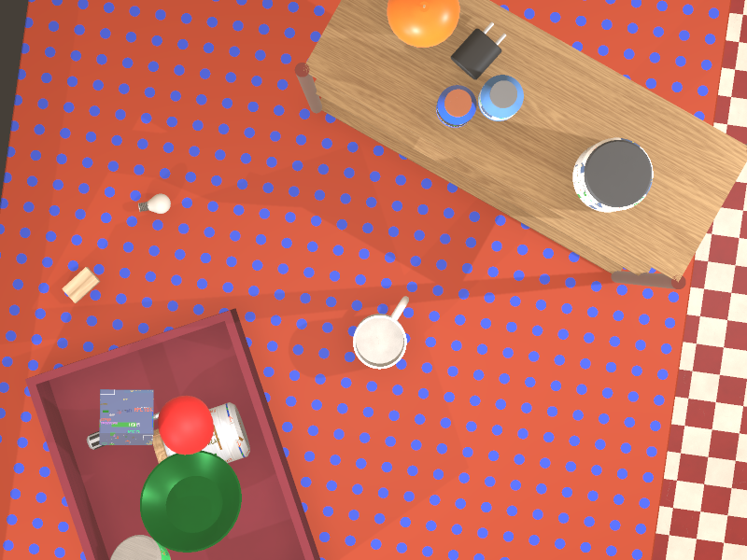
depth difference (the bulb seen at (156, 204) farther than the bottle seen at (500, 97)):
0.70 meters
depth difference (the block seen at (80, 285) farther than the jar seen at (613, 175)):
0.73 meters
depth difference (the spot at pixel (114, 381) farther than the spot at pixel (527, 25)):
0.63 meters
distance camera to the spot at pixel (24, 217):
3.10 meters
